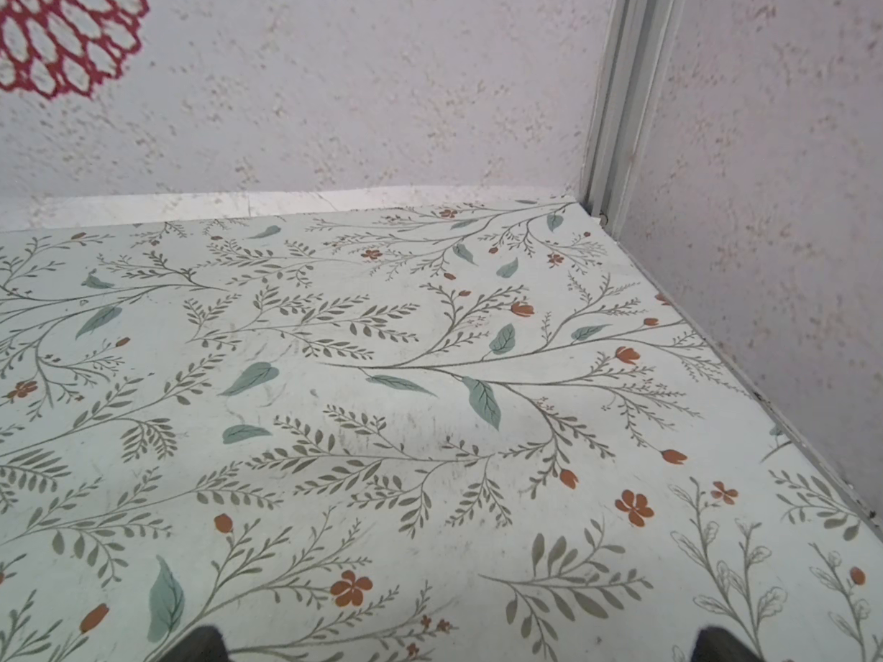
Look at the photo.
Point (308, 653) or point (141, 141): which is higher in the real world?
Point (141, 141)

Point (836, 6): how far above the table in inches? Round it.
6 inches

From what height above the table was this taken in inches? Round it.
7 inches

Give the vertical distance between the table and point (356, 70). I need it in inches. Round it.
4 inches

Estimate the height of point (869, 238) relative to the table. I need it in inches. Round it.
3 inches

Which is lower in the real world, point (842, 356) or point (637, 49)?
Point (842, 356)

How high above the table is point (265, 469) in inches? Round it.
0 inches

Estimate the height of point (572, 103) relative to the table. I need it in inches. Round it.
3 inches

